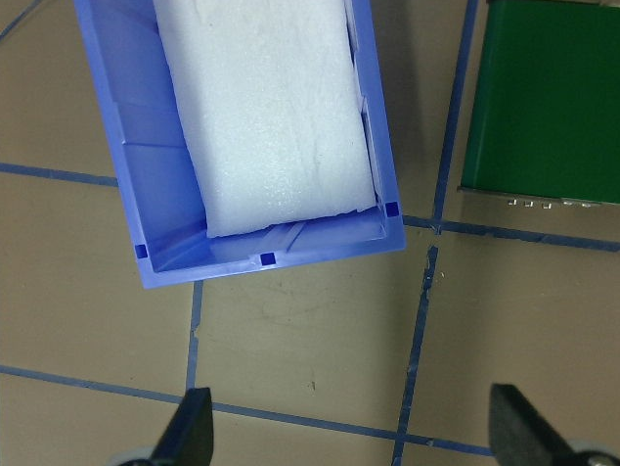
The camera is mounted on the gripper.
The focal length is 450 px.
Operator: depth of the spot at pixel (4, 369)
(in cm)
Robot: Its depth is about 53.4 cm.
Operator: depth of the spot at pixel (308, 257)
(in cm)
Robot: Its depth is about 33.4 cm.
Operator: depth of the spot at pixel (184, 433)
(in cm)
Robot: Its depth is about 11.7 cm.
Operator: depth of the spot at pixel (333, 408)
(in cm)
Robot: Its depth is about 50.1 cm.
